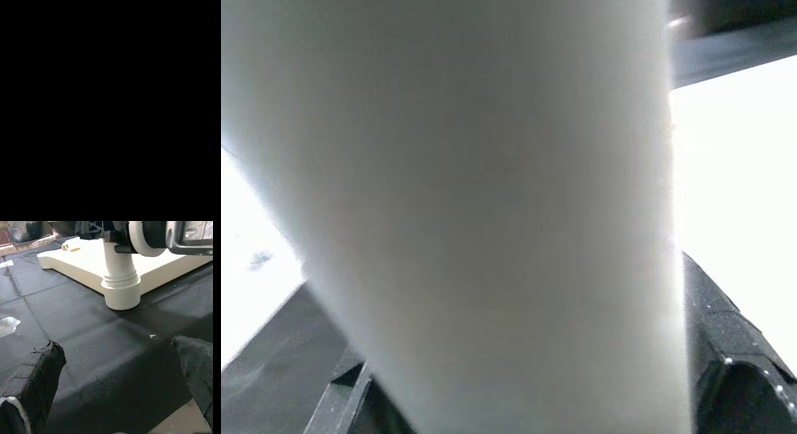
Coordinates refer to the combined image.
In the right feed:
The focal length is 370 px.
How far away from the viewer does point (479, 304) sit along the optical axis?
52 mm

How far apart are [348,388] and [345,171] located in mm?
42

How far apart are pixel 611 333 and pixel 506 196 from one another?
27 mm

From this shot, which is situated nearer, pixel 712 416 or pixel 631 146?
pixel 631 146

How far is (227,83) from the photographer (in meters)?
0.040

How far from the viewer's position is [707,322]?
6.2 cm

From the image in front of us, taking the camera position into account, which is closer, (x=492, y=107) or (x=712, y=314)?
(x=492, y=107)

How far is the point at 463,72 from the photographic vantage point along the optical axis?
0.041 meters

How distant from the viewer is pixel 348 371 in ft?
0.212

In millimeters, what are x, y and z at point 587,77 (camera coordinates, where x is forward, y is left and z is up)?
(40, -9, 15)

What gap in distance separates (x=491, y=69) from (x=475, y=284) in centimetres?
2.8

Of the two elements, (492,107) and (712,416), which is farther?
(712,416)

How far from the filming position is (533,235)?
0.046m

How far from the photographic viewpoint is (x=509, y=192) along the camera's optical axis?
0.144ft

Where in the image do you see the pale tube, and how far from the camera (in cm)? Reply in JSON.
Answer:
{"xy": [483, 218], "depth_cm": 4.6}

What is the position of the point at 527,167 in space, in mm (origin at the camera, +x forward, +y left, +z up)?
(43, -2, 5)

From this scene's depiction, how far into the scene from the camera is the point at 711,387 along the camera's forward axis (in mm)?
61
